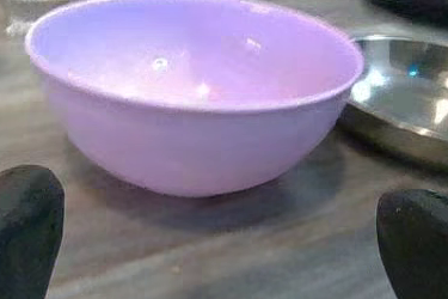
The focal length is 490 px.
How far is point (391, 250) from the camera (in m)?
0.099
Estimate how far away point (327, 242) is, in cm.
19.9
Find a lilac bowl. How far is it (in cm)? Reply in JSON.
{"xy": [171, 121], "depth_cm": 15.6}
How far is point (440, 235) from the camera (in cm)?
8.0
